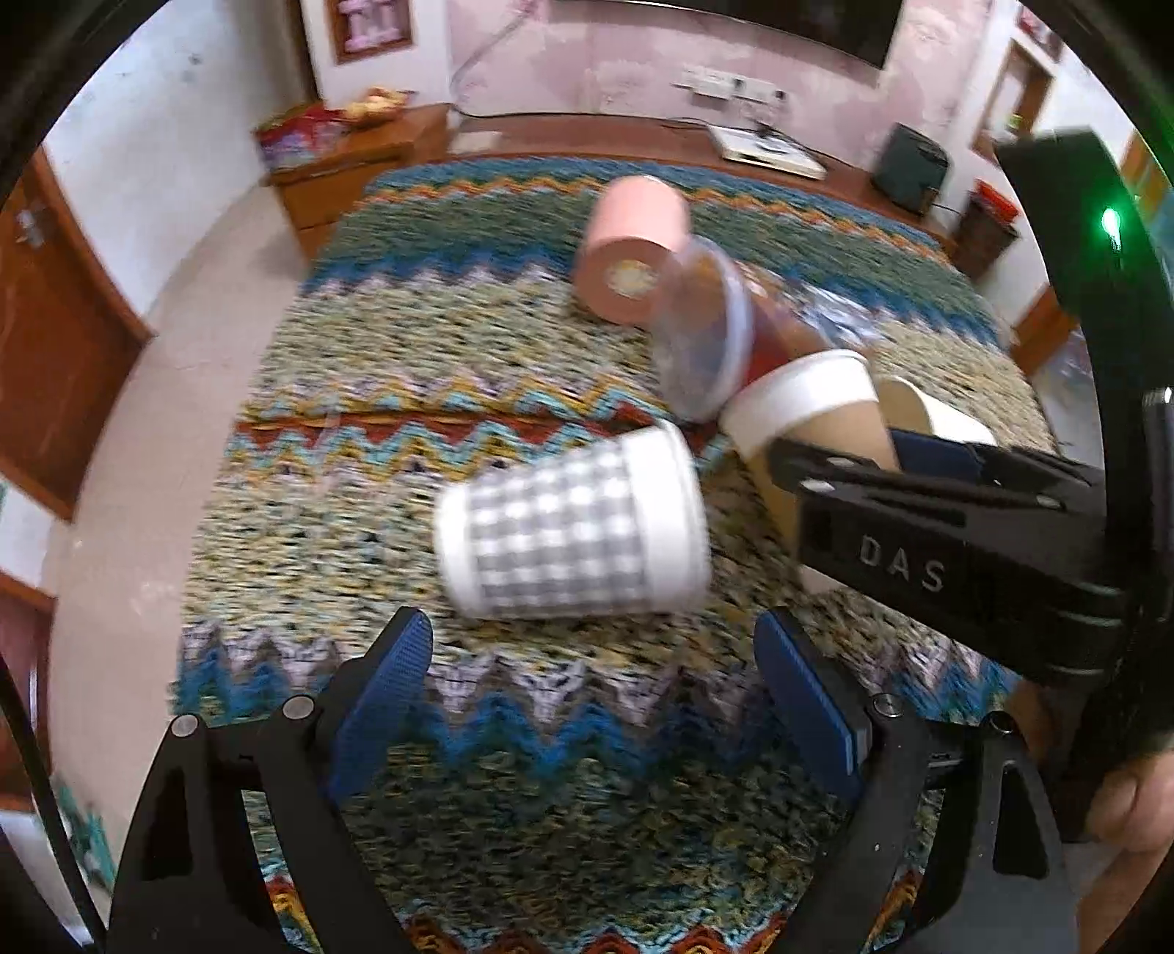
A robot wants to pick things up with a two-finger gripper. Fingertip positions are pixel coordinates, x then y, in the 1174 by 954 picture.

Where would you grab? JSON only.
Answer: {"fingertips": [[549, 451], [577, 649]]}

